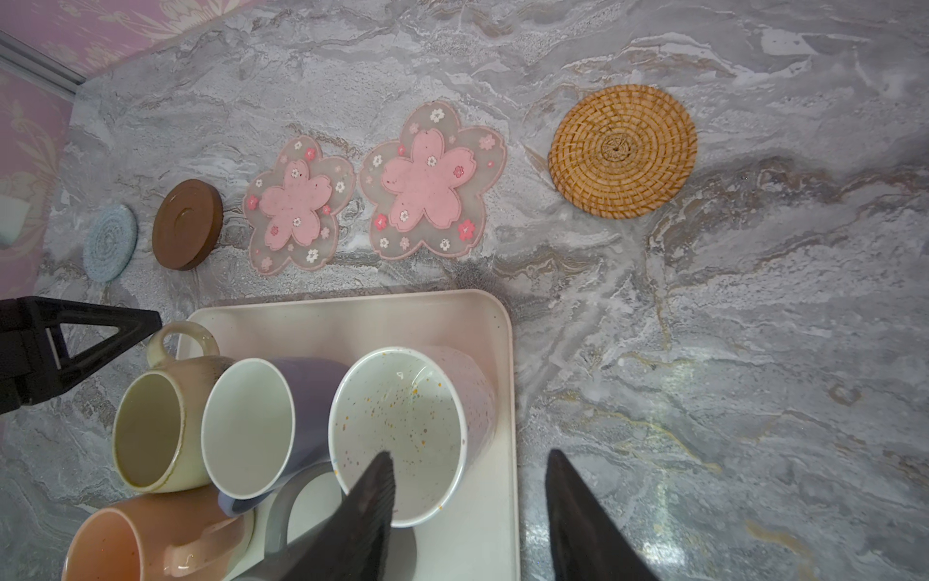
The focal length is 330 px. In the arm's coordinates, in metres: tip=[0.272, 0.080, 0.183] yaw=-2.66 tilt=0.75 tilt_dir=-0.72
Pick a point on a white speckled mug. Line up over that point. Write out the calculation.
White speckled mug: pixel (414, 406)
Spot straight below the gripper: (533, 402)
Offset right in the image ≈ -0.097 m
Offset up in the image ≈ -0.005 m
Image right, in the arm's axes = (cos(yaw), sin(yaw)) = (cos(-2.66), sin(-2.66)) = (-0.886, -0.463)
Image up, in the arm's axes = (-sin(yaw), cos(yaw)) = (0.463, -0.886)
Move = offset right · image right + offset up · image up = -0.097 · (-0.886, -0.463) + (-0.005) · (0.463, -0.886) = (0.084, 0.049) m
Target = tip + move = (0.272, 0.080) + (0.084, 0.049) = (0.356, 0.129) m
Length of the move = √(0.084² + 0.049²) = 0.097 m
Lined up before moving (within 0.02 m)? 0.097 ≥ 0.02, so no
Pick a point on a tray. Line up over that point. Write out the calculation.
Tray: pixel (469, 541)
Spot straight below the gripper: (533, 402)
Offset right in the image ≈ -0.052 m
Offset up in the image ≈ -0.096 m
Image right, in the arm's axes = (cos(yaw), sin(yaw)) = (cos(-2.66), sin(-2.66)) = (-0.886, -0.463)
Image up, in the arm's axes = (-sin(yaw), cos(yaw)) = (0.463, -0.886)
Move = offset right · image right + offset up · image up = -0.052 · (-0.886, -0.463) + (-0.096) · (0.463, -0.886) = (0.002, 0.109) m
Target = tip + move = (0.272, 0.080) + (0.002, 0.109) = (0.274, 0.189) m
Length of the move = √(0.002² + 0.109²) = 0.109 m
Lined up before moving (within 0.02 m)? 0.109 ≥ 0.02, so no
